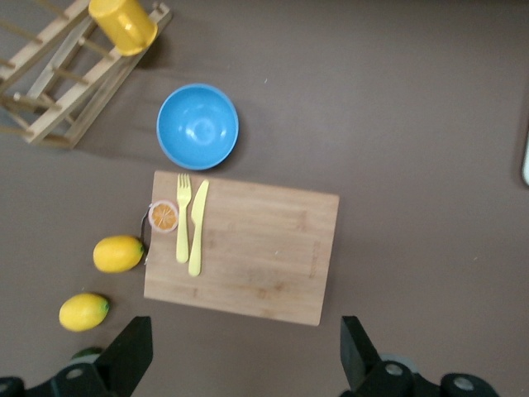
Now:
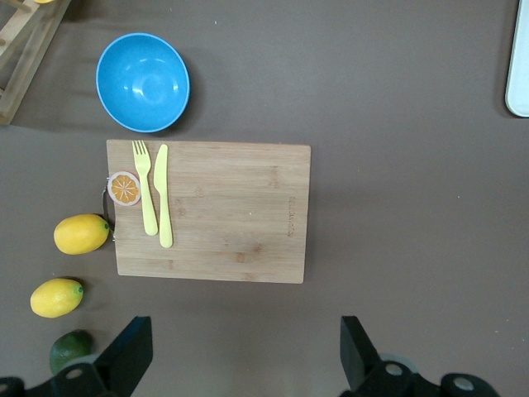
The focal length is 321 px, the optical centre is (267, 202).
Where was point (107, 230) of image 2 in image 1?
[141, 253]
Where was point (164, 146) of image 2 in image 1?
[205, 182]
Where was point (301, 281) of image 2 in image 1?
[317, 323]
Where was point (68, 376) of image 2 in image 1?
on the gripper
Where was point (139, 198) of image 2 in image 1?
[175, 227]
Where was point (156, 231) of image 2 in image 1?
[186, 259]
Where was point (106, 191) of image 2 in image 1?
[146, 217]
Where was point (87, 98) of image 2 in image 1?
[144, 132]
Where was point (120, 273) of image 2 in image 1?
[145, 295]
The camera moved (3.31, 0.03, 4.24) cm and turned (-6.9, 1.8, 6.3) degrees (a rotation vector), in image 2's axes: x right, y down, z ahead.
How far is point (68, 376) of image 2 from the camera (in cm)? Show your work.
Match in image 1: it moves with the camera, so can't triangulate
Estimated depth ≈ 10.1 cm
